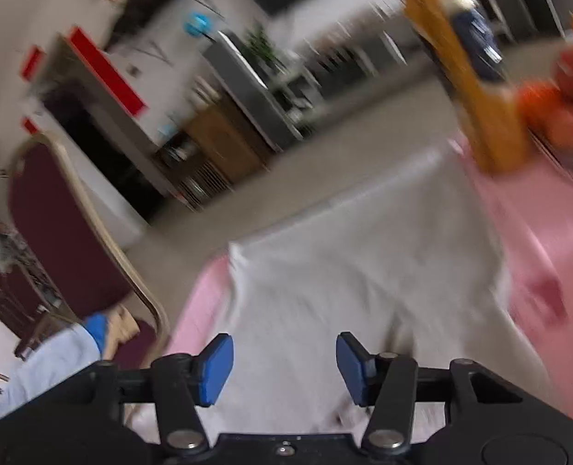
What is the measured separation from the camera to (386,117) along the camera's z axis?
1.778 metres

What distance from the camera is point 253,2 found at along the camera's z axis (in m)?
1.920

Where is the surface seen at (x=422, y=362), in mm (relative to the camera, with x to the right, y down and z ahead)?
(112, 105, 250)

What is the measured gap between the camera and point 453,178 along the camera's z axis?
1.359 feet

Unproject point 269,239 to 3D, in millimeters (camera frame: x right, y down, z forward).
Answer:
(-29, 13, 590)

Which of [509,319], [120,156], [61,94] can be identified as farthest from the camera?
[120,156]

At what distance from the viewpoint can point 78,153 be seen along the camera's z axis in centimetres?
292.2

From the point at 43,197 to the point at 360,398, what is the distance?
0.765 meters

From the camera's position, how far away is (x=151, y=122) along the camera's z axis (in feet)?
8.612

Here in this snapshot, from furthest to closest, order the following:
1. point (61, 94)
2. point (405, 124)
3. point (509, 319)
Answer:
point (61, 94), point (405, 124), point (509, 319)

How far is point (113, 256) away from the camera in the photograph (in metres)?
0.602

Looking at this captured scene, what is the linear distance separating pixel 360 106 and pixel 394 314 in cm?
212.5

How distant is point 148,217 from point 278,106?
2.211 meters

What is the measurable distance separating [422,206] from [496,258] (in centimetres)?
14.8

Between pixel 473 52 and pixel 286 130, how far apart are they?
2.085 m

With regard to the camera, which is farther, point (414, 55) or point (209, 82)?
point (209, 82)

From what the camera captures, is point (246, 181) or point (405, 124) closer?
point (405, 124)

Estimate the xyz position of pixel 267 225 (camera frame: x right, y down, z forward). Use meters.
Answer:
(-0.091, -0.036, 1.640)

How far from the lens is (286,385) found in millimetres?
329

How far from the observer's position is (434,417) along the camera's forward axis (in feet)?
0.684

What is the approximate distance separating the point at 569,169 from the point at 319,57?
198.1cm

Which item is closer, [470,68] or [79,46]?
[470,68]

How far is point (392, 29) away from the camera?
5.996ft
